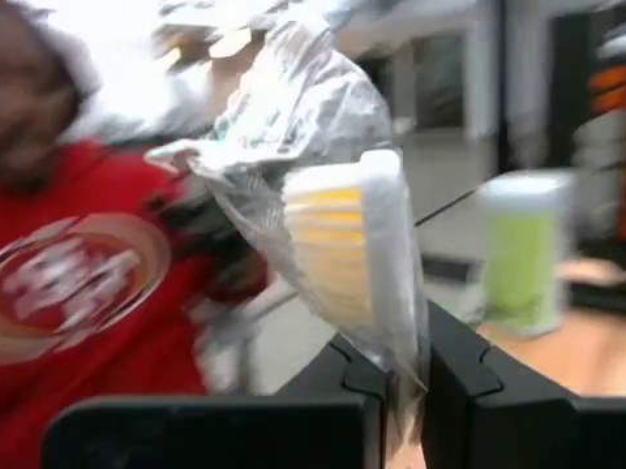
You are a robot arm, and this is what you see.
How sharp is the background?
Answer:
It is very blurry, with bright washed-out patches near the top.
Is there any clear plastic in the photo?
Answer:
Yes, there is.
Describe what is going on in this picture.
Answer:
A dark gripper holds a clear plastic wrapper with a white and yellow toothbrush head inside it. Behind it on the left is a person in a red top with an oval logo, and on the right a green and white container stands near a tan surface. The rest of the background is a blurry indoor space.
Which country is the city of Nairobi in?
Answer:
Kenya
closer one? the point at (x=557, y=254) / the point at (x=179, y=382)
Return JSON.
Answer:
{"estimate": "point at (x=557, y=254)"}
